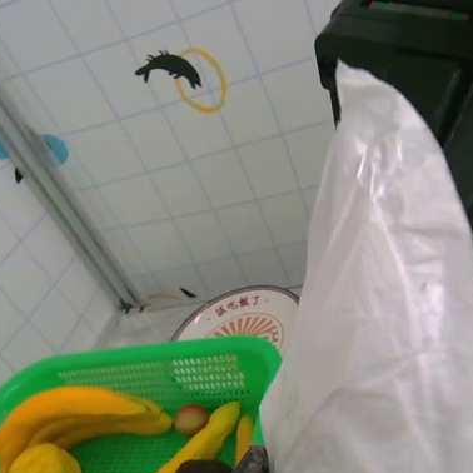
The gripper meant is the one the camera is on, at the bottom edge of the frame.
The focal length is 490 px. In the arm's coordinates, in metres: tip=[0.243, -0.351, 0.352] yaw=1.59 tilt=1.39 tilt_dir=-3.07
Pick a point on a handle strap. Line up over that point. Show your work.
Handle strap: at (402, 374)
Going straight down, the gripper lands at: (307, 471)
Gap right in the picture ≈ 0.024 m
Gap up in the picture ≈ -0.009 m, after correcting for the viewing angle (in raw pixels, the point is above the landing spot)
Picture right, in the arm's axes = (cos(yaw), sin(yaw)) = (cos(1.59), sin(1.59)) = (-0.019, 1.000)
Picture up, in the arm's axes = (-sin(yaw), cos(yaw)) = (-1.000, -0.019)
Move = gap right · picture right + gap up · picture up = 0.024 · (-0.019, 1.000) + (-0.009) · (-1.000, -0.019) = (0.009, 0.024) m
Goal = tip + move = (0.243, -0.351) + (0.009, 0.024) = (0.252, -0.327) m
Distance to move = √(0.009² + 0.024²) = 0.026 m
Lined up already (within 0.02 m)? 0.026 ≥ 0.02, so no
